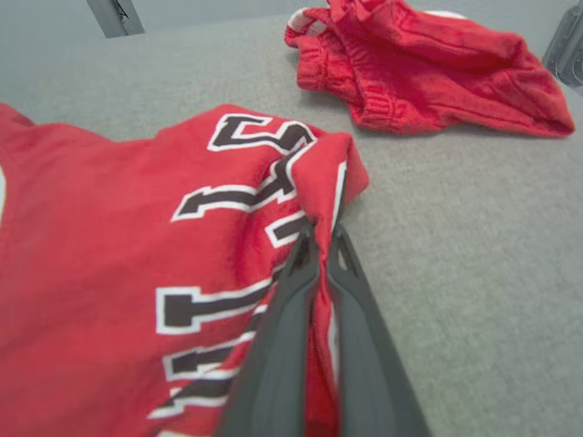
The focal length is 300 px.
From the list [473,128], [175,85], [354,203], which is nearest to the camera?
[354,203]

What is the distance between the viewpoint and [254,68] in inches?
9.10

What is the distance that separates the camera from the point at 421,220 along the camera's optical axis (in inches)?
5.43

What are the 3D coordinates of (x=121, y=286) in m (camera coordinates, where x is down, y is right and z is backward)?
(0.019, -0.048, -0.089)

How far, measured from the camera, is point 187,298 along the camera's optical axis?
8.6 cm

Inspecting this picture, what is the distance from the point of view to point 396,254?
0.130 metres

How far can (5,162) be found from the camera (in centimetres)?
12.9

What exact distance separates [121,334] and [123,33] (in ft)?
2.239

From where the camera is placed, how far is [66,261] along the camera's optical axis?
94 millimetres

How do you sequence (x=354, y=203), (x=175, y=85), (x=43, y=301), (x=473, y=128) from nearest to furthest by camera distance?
(x=43, y=301), (x=354, y=203), (x=473, y=128), (x=175, y=85)

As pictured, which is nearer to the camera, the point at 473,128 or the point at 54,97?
the point at 473,128

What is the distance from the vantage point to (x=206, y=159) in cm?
11.0

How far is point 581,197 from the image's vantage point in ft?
0.461

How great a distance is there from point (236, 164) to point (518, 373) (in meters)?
0.129

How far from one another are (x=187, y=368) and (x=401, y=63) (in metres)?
0.174

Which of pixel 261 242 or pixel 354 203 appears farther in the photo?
pixel 354 203

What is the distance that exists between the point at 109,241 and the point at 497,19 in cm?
85.6

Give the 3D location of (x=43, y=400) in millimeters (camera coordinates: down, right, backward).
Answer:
(48, -65, -83)

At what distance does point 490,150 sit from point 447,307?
10.4cm

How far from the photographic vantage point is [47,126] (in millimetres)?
141

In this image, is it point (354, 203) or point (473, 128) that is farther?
point (473, 128)

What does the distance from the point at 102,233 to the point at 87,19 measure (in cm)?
65.7

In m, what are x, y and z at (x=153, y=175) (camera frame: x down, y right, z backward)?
(-0.015, -0.048, -0.109)
